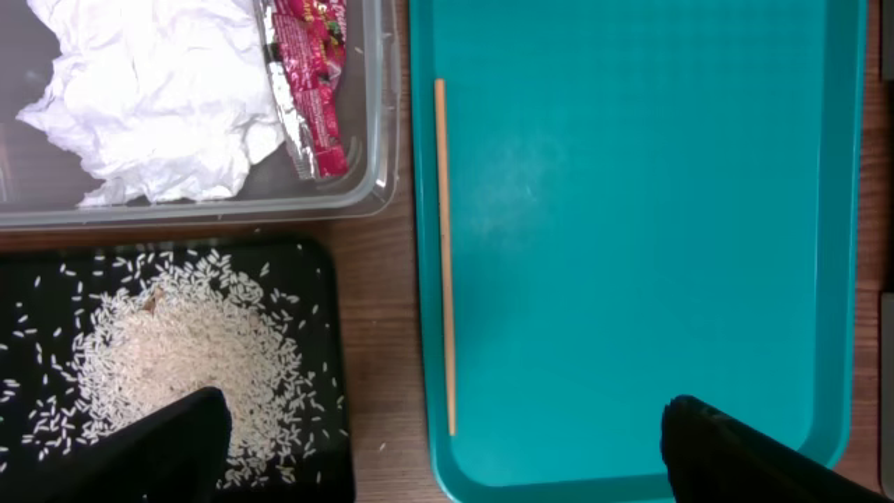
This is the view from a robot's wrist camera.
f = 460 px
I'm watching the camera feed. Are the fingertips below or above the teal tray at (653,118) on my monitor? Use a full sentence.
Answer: The fingertips appear below the teal tray at (653,118) in the picture.
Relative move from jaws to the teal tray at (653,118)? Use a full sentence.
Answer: Reaching the teal tray means the fingers travel 14.0 centimeters to the right, 1.9 centimeters up and 24.8 centimeters forward.
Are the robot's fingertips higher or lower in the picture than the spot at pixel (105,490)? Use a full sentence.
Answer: The robot's fingertips are higher in the picture.
